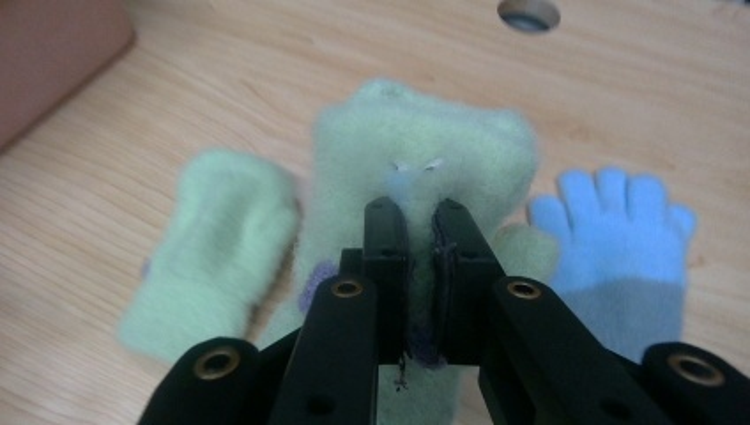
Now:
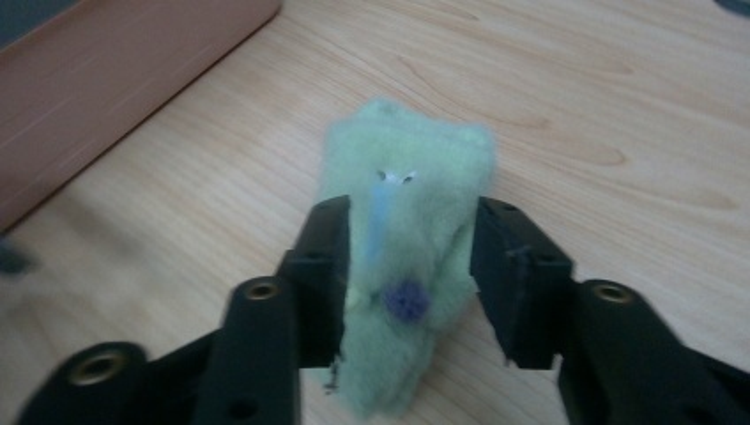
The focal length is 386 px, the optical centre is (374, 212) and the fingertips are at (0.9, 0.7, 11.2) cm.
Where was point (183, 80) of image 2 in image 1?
[33, 114]
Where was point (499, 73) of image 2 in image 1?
[328, 88]
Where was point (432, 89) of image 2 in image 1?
[270, 107]
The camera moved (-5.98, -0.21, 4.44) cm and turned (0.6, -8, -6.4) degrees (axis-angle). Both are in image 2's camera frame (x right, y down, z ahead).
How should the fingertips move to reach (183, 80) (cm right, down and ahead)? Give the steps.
In image 1: (33, 114)
Lens distortion: small
Without the rotation = (33, 114) rotated by (-0.6, 8, 6.4) degrees = (131, 97)
Shift in x = 131 − 183 = -52 px
Pixels from centre = 131 − 374 = -243 px
Depth = (focal length × move right − pixels from centre × move ahead) ÷ shift = (386 × (-5.98) − (-243) × 4.44) ÷ (-52) = (-2308.28 − (-1078.92)) ÷ (-52) = -1229.36 ÷ (-52) = 23.6 cm
Right of the camera ≈ -11.8 cm
Down from the camera ≈ -8.1 cm
From the fingertips = (right, down, depth) − fingertips = (-11.8, -8.1, 23.6) − (0.9, 0.7, 11.2) = (-12.7, -8.8, 12.4) cm
Would the fingertips close on that exact spot? no
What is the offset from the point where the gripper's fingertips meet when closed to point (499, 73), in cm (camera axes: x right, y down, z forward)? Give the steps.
In image 1: (328, 88)
Lens distortion: small
Without the rotation = (328, 88) rotated by (-0.6, 8, 6.4) degrees = (396, 92)
Shift in x = 396 − 499 = -103 px
Pixels from centre = 396 − 374 = 22 px
Depth = (focal length × move right − pixels from centre × move ahead) ÷ shift = (386 × (-5.98) − 22 × 4.44) ÷ (-103) = (-2308.28 − 97.68) ÷ (-103) = -2405.96 ÷ (-103) = 23.4 cm
Right of the camera = (x − centre x) × depth ÷ focal length = (499 − 374) × 23.4 ÷ 386 = 7.6 cm
Down from the camera = (y − centre y) × depth ÷ focal length = (73 − 212) × 23.4 ÷ 386 = -8.4 cm
From the fingertips = (right, down, depth) − fingertips = (7.6, -8.4, 23.4) − (0.9, 0.7, 11.2) = (6.7, -9.1, 12.2) cm
Would the fingertips close on that exact spot? no
